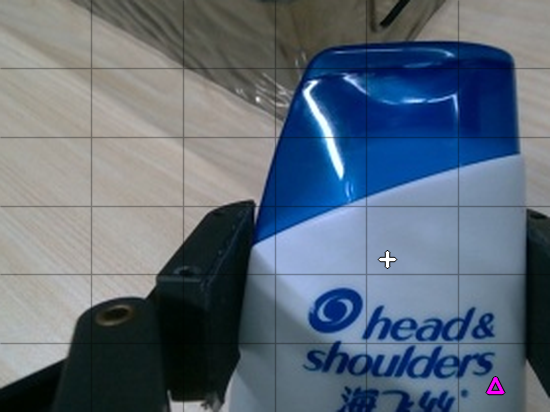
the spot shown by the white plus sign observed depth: 2.9 inches
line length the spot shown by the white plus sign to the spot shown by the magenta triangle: 1.2 inches
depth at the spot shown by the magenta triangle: 2.9 inches
